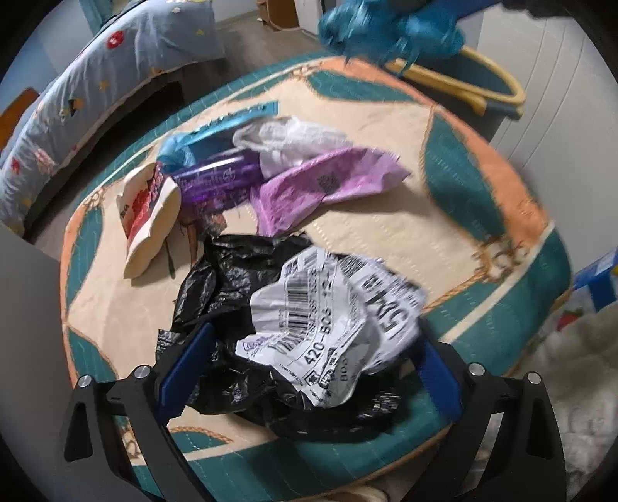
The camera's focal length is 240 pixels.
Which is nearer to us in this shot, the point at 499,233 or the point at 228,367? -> The point at 228,367, it seems.
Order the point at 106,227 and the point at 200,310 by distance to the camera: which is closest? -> Should be the point at 200,310.
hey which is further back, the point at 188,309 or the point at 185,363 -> I think the point at 188,309.
